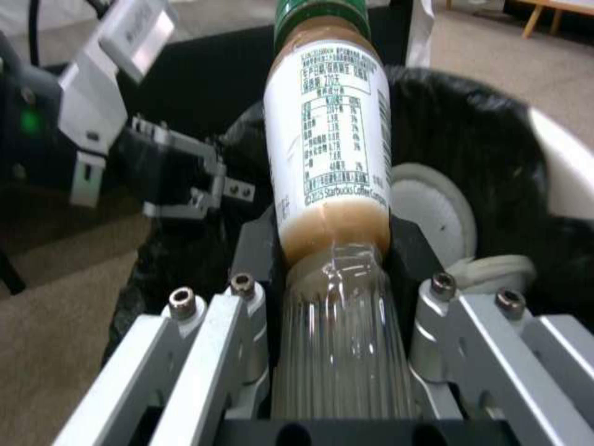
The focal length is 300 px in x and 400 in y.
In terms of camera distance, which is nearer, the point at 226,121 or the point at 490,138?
the point at 490,138

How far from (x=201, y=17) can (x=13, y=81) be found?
476 mm

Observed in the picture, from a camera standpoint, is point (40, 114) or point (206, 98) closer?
point (40, 114)

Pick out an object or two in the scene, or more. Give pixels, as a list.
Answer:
- coffee bottle (328, 142)

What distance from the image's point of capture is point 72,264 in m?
0.691

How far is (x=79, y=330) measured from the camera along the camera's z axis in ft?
1.895

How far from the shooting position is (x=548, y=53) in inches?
57.10

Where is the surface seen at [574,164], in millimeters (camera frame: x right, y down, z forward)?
(114, -16, 125)

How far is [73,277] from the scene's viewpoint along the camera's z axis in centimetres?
66.5

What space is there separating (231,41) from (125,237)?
44.9 centimetres

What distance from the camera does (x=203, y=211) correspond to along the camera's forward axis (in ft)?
0.639

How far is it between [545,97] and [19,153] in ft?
4.937

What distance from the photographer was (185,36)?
56.6 cm

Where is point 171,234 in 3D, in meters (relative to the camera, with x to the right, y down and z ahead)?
(-0.085, 0.008, 0.195)

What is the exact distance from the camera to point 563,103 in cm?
111.1

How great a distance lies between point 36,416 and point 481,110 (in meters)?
0.676

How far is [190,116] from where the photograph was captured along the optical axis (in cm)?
62.9

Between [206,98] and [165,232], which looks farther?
[206,98]
